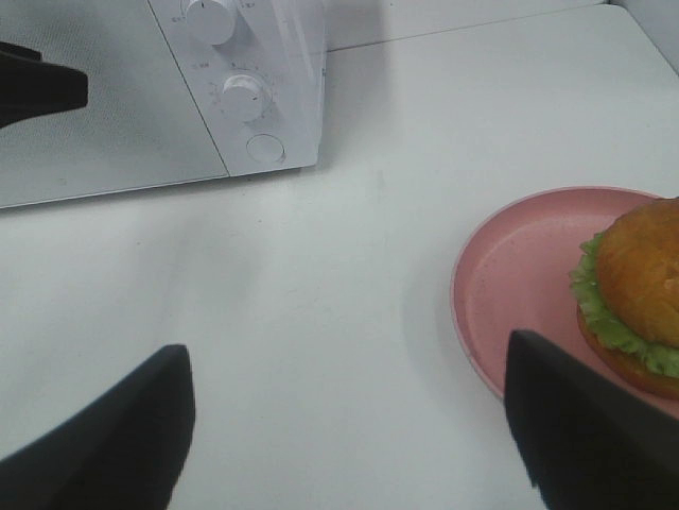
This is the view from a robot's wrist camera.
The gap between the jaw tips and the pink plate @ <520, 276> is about 32 centimetres.
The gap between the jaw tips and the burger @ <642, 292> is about 24 centimetres.
